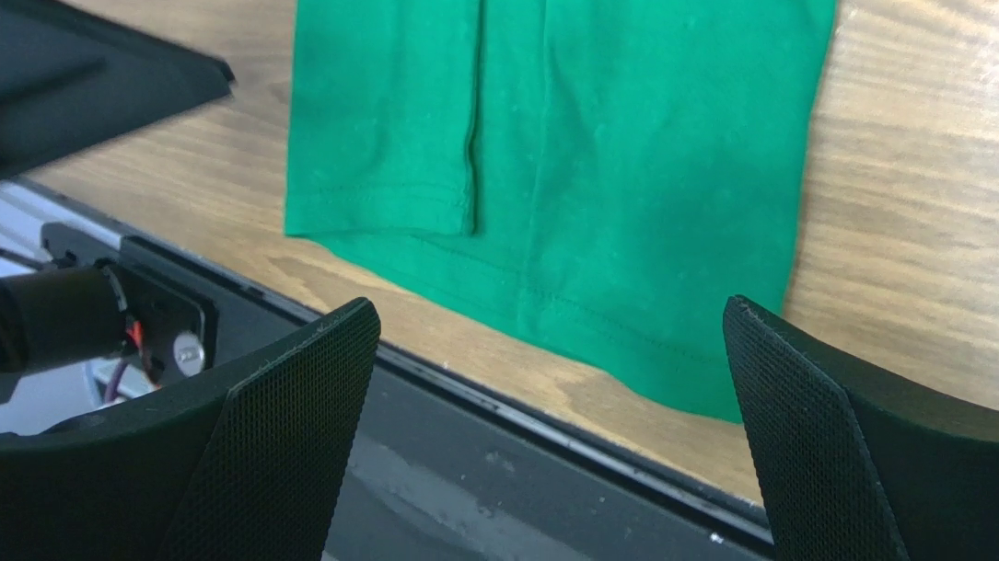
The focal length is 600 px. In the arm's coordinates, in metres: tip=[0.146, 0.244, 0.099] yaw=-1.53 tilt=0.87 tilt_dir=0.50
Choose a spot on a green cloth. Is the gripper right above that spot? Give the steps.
Green cloth: pixel (562, 51)
Where the gripper would land: (662, 267)
Error right in the picture ≈ -0.042 m
Error up in the picture ≈ 0.083 m
Picture right, in the arm's axes = (cos(yaw), sin(yaw)) = (cos(-1.53), sin(-1.53)) = (0.041, -0.999)
Picture up, in the arm's axes = (-sin(yaw), cos(yaw)) = (0.999, 0.041)
Move = error right × picture right + error up × picture up = -0.042 × (0.041, -0.999) + 0.083 × (0.999, 0.041) = (0.081, 0.045) m
New position = tip + move = (0.146, 0.244) + (0.081, 0.045) = (0.227, 0.289) m
Length of the move = √(0.081² + 0.045²) = 0.093 m
Lined up (within 0.02 m)? 0.093 ≥ 0.02, so no
